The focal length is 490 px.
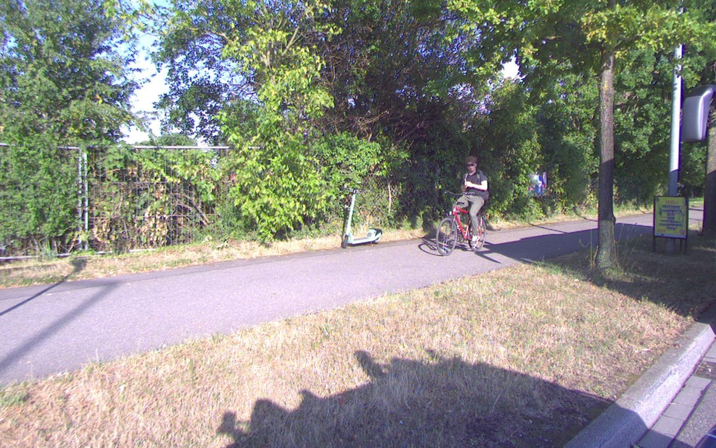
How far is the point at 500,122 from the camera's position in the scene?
15073 mm

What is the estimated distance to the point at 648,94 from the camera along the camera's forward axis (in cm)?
1576

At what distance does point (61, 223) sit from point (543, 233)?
38.2ft

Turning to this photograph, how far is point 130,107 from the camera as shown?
8672 millimetres

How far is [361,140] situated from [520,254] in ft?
13.6

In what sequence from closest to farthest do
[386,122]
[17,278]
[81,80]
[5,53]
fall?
[17,278] < [5,53] < [81,80] < [386,122]

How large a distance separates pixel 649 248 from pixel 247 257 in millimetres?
9052

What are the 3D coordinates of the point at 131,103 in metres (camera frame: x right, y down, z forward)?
(-4.18, -2.14, 8.66)

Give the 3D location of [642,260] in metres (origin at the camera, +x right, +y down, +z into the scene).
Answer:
(5.38, 0.65, 9.66)

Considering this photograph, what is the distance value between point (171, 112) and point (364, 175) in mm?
4722

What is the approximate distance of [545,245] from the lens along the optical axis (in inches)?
447

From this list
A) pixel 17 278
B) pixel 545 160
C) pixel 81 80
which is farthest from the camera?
pixel 545 160

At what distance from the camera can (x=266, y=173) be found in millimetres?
9081

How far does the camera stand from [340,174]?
1038 centimetres

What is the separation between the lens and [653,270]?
8.31 metres

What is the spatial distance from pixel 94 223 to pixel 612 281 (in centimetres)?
842

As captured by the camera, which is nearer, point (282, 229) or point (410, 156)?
point (282, 229)

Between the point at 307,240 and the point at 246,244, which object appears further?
the point at 307,240

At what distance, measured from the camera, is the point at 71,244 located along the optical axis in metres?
8.38

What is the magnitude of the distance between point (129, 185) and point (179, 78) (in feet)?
9.85

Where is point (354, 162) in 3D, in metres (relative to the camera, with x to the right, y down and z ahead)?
(-0.10, -1.32, 10.69)

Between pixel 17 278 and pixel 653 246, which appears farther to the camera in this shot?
pixel 653 246

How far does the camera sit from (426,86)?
30.2 ft
